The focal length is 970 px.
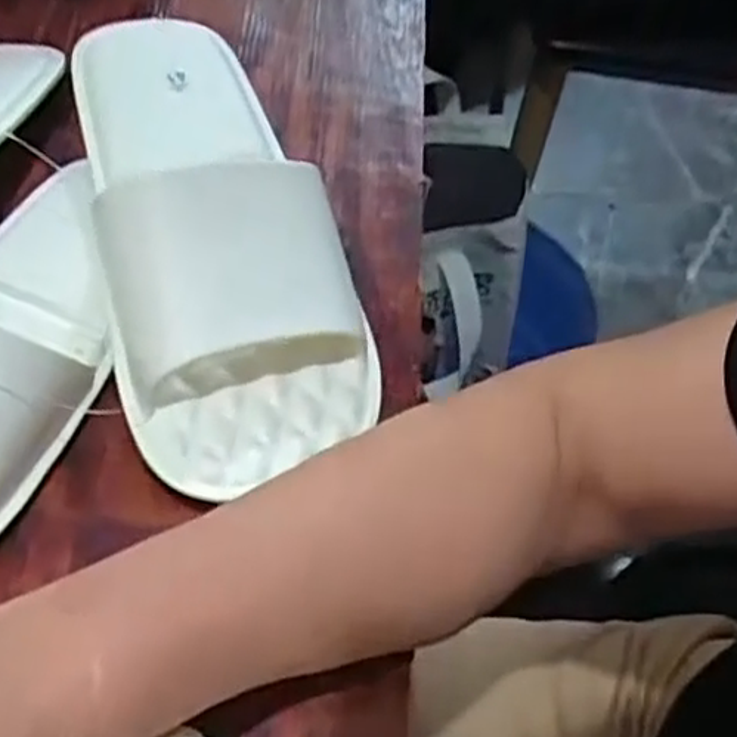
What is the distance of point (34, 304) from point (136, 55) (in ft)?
0.440

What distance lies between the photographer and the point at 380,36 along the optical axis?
52.8 cm

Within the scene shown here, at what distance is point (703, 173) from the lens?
1518 mm

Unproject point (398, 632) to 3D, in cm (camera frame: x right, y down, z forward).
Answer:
(0.9, 8.4, 31.3)

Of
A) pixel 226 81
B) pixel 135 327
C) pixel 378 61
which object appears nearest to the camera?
pixel 135 327

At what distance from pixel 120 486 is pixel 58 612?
11.0cm

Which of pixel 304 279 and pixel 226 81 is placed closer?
pixel 304 279

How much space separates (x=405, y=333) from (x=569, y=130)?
3.441 ft

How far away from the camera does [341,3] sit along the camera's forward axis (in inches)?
21.10

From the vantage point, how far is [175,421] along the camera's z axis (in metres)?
0.366

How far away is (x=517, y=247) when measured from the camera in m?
0.893

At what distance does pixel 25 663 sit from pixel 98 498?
0.413 feet

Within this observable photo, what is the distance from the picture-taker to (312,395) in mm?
388

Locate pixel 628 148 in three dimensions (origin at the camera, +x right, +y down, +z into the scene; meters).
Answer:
(0.383, -0.325, 1.452)

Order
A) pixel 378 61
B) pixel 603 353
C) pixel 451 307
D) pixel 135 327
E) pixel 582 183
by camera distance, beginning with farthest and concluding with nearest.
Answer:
pixel 582 183
pixel 451 307
pixel 378 61
pixel 135 327
pixel 603 353

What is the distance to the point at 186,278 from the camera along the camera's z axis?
38.9 centimetres

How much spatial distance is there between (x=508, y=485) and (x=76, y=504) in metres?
0.160

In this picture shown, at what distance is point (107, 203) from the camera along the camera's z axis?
0.367 meters

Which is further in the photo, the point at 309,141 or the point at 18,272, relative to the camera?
the point at 309,141

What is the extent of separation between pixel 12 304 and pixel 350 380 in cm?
14.3

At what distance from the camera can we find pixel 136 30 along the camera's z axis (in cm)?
45.6

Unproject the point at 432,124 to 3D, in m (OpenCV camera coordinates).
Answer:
(0.061, -0.234, 0.934)

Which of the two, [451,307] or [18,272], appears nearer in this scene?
[18,272]
